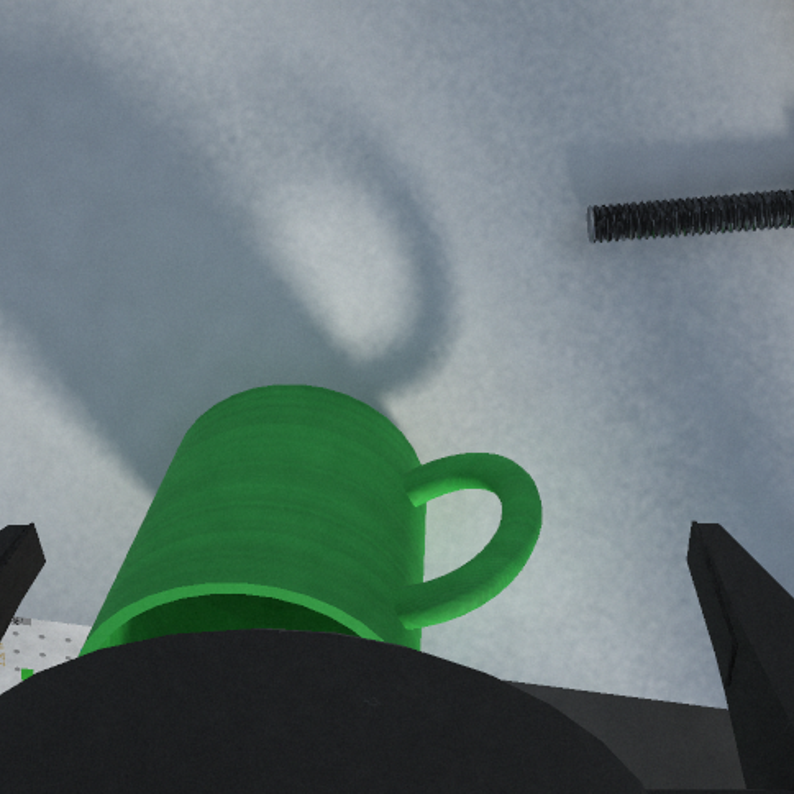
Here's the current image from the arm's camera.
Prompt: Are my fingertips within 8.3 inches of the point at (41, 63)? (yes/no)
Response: yes

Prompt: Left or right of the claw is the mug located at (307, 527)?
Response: left

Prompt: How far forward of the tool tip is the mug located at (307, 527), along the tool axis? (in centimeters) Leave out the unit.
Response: 4.8

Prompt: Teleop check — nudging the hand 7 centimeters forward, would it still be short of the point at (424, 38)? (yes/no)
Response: yes

